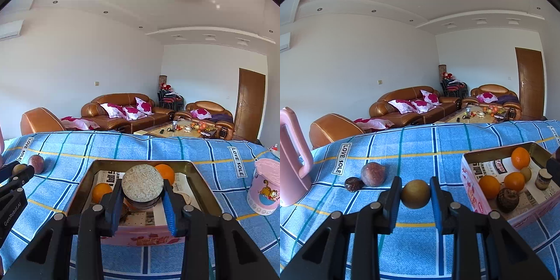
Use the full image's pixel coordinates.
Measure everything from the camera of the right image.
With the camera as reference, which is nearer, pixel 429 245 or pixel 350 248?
pixel 350 248

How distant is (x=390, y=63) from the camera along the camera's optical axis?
8.394 ft

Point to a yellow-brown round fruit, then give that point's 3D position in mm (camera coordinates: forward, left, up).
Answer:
[415,194], at (99, 3, -43)

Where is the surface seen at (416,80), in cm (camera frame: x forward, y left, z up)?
(325.2, 9.5, 157.0)

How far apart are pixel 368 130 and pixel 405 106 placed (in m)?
1.028

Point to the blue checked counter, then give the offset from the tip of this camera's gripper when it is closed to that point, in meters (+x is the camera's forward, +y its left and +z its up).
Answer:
(419, 151), offset (0.164, -0.004, 0.017)

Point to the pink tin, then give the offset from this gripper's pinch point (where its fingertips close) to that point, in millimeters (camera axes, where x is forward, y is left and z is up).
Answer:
[471, 189], offset (48, -82, -31)

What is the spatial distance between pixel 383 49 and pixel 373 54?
0.305 meters

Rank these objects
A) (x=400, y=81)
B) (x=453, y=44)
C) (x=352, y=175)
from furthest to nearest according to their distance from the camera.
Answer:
1. (x=453, y=44)
2. (x=400, y=81)
3. (x=352, y=175)

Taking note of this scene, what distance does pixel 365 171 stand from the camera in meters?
0.222

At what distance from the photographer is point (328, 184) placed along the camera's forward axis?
245 millimetres

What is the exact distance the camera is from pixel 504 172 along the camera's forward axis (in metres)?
0.223

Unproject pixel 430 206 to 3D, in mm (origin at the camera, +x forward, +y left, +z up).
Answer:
(184, -17, -101)

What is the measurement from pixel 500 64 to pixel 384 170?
434.7 centimetres

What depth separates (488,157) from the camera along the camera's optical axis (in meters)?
0.241

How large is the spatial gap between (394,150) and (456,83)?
3.820 metres

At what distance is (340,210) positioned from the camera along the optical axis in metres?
0.181

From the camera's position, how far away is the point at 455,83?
3540mm

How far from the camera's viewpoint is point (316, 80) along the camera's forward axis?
146.3cm
